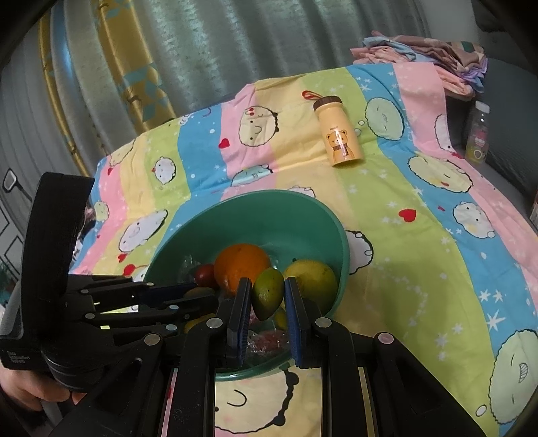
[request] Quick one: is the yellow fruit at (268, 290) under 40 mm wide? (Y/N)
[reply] Y.
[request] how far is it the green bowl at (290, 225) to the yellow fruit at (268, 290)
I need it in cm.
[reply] 13.4 cm.
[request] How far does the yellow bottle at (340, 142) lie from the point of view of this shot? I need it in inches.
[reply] 13.4 in.
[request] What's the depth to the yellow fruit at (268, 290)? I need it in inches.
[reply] 4.4 in.
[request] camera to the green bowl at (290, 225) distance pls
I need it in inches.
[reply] 9.3 in.
